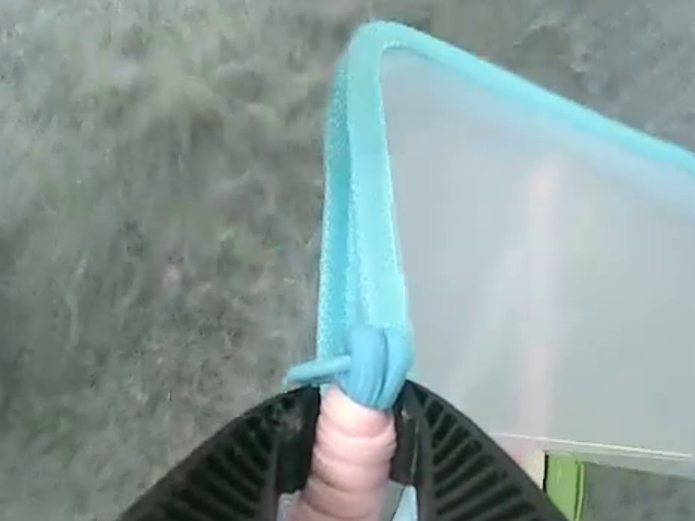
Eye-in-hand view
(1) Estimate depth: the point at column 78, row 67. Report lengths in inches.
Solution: 10.5
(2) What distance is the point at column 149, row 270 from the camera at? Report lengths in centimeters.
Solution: 25.9
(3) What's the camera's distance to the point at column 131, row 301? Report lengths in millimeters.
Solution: 257
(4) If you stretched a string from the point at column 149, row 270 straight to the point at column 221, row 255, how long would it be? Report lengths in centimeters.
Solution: 2.7
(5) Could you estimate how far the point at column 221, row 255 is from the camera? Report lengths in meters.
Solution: 0.262
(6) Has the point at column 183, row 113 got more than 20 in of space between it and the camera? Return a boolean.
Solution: False
